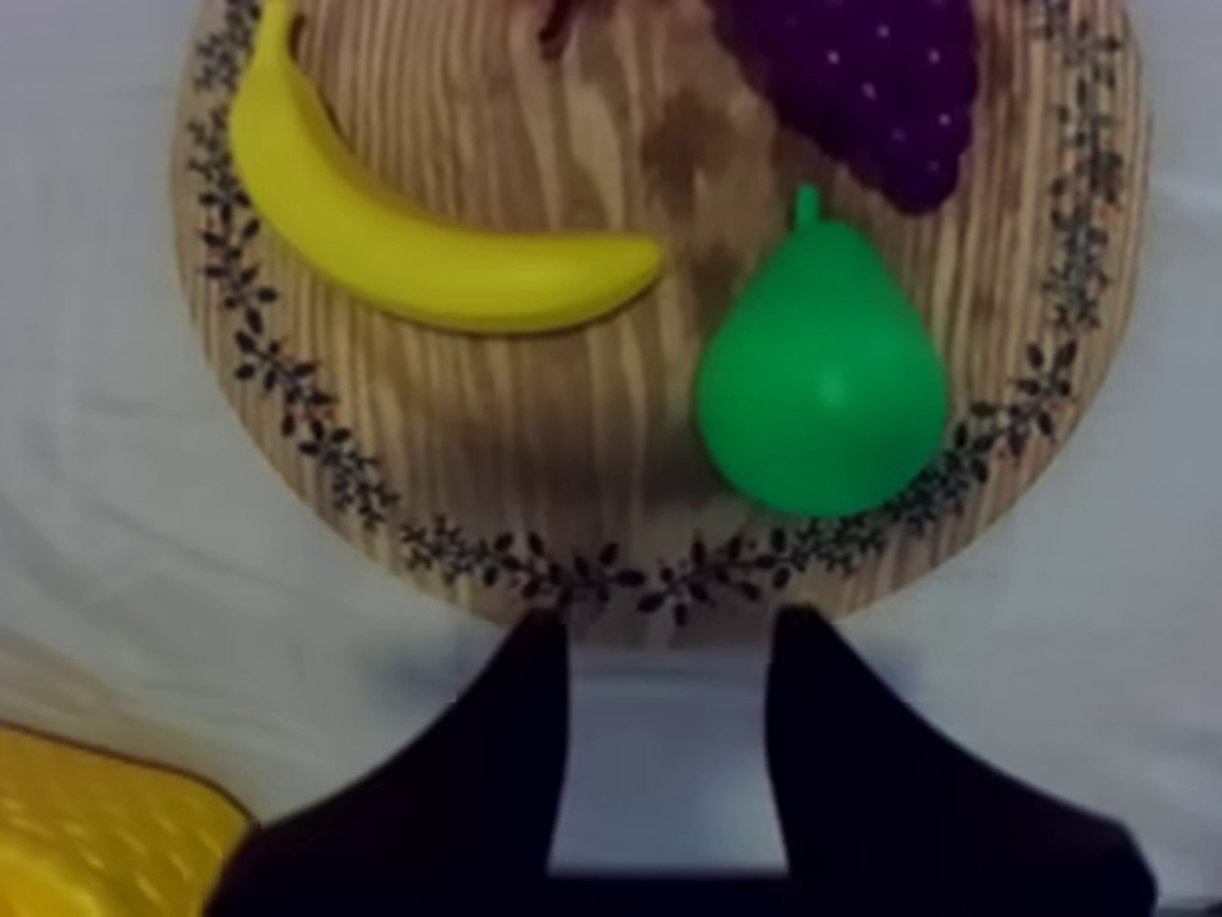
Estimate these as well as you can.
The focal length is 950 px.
Please tell me the depth of the basket near (x=3, y=818) as seen from the camera. Give it in cm.

27.0 cm, roughly.

Tell me how wide the pear near (x=820, y=376) is. Give it in cm.

Around 7.2 cm across.

The pear near (x=820, y=376) is how far from the camera (cm)?

Depth: 24.7 cm.

